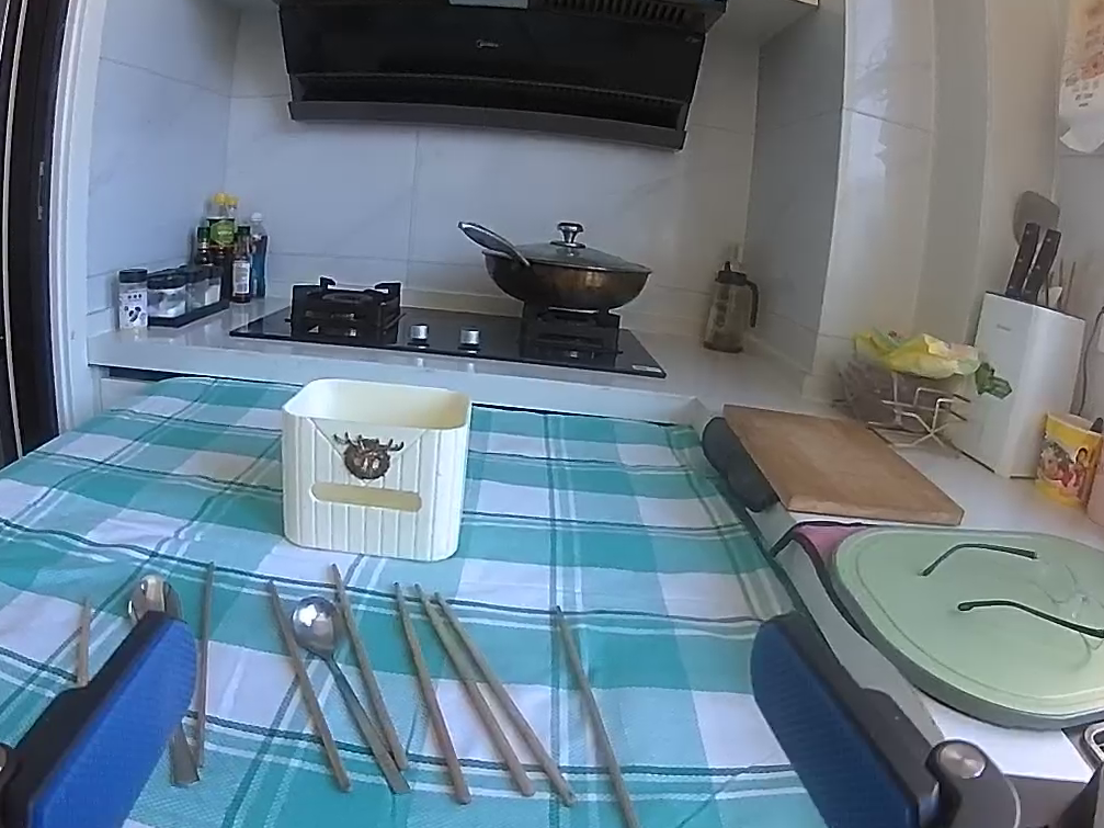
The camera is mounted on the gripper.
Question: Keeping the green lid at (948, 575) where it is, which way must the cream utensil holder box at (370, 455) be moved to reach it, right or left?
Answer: right

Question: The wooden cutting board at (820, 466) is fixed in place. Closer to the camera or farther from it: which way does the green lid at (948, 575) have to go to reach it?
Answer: farther

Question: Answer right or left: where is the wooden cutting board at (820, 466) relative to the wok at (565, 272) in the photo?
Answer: right

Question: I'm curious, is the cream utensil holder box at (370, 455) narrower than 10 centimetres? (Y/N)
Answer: N

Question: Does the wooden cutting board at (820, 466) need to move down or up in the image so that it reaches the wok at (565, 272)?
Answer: up

